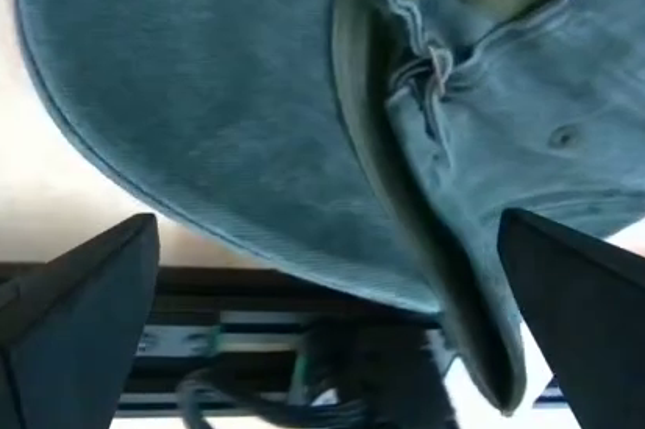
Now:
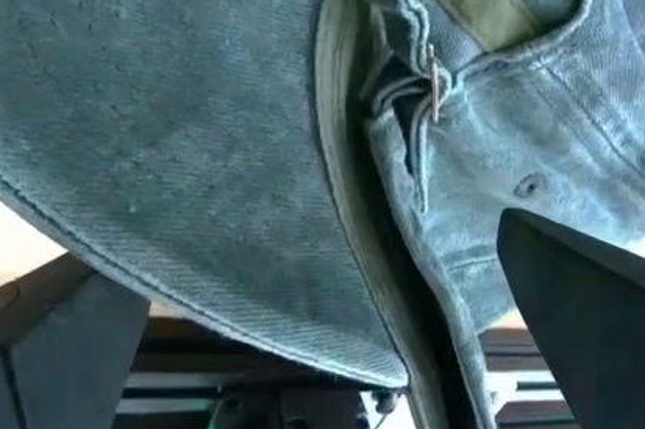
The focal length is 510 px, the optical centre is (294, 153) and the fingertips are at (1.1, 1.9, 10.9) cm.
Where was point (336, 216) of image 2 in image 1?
[364, 178]
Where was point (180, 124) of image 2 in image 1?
[233, 119]
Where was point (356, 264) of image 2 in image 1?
[386, 215]
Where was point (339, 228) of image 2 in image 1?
[368, 187]
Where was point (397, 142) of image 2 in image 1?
[411, 114]
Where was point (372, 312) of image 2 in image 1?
[402, 253]
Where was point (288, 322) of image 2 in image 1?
[329, 260]
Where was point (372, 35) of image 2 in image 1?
[388, 24]
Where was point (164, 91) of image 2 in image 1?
[219, 96]
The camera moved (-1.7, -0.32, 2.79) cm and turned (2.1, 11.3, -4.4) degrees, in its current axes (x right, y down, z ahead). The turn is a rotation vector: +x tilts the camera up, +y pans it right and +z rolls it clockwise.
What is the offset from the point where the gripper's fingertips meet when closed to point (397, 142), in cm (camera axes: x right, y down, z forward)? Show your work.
Same point in image 1: (411, 114)
Lens distortion: small
Without the rotation = (411, 114) rotated by (-2.1, -11.3, 4.4) degrees = (310, 139)
Parallax in x = 310 - 397 = -87 px
Pixels from centre = 310 - 294 = 16 px
Depth = (focal length × move right - pixels from centre × move ahead) / parallax = (510 × (-1.7) - 16 × 2.79) / (-87) = (-867 - 44.64) / (-87) = -911.64 / (-87) = 10.5 cm
Right of the camera = (x - centre x) × depth / focal length = (397 - 294) × 10.5 / 510 = 2.1 cm
Down from the camera = (y - centre y) × depth / focal length = (142 - 153) × 10.5 / 510 = -0.2 cm
Offset = (right, down, depth) - fingertips = (2.1, -0.2, 10.5) - (1.1, 1.9, 10.9) = (1.0, -2.1, -0.4) cm
Between the fingers? no
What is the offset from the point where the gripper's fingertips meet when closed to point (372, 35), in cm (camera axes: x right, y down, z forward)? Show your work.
Same point in image 1: (388, 24)
Lens distortion: small
Without the rotation = (388, 24) rotated by (-2.1, -11.3, 4.4) degrees = (295, 49)
Parallax in x = 295 - 372 = -77 px
Pixels from centre = 295 - 294 = 1 px
Depth = (focal length × move right - pixels from centre × move ahead) / parallax = (510 × (-1.7) - 1 × 2.79) / (-77) = (-867 - 2.79) / (-77) = -869.79 / (-77) = 11.3 cm
Right of the camera = (x - centre x) × depth / focal length = (372 - 294) × 11.3 / 510 = 1.7 cm
Down from the camera = (y - centre y) × depth / focal length = (35 - 153) × 11.3 / 510 = -2.6 cm
Offset = (right, down, depth) - fingertips = (1.7, -2.6, 11.3) - (1.1, 1.9, 10.9) = (0.6, -4.5, 0.4) cm
Between the fingers? no
